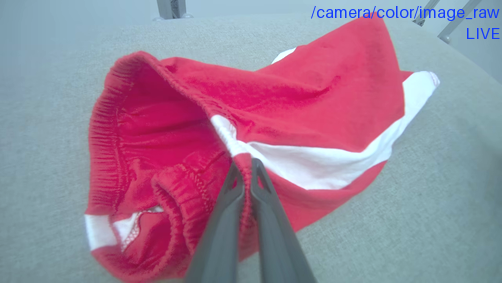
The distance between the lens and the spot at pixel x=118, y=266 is 0.095 m.
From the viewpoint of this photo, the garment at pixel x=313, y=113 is 0.157 m away.
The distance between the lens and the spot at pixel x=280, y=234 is 0.062 m.
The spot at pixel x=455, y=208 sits 0.162 m from the camera.
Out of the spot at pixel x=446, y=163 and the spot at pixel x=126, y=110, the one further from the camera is the spot at pixel x=446, y=163.
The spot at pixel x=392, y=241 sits 0.139 m from the camera.
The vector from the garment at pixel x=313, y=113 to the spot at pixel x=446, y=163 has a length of 0.157 m.
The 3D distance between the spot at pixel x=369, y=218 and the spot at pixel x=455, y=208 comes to 0.095 m.
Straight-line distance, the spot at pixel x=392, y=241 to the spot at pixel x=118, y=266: 0.179 m.
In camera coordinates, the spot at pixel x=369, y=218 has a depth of 0.143 m.
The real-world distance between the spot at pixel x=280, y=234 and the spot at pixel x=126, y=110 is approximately 0.134 m.
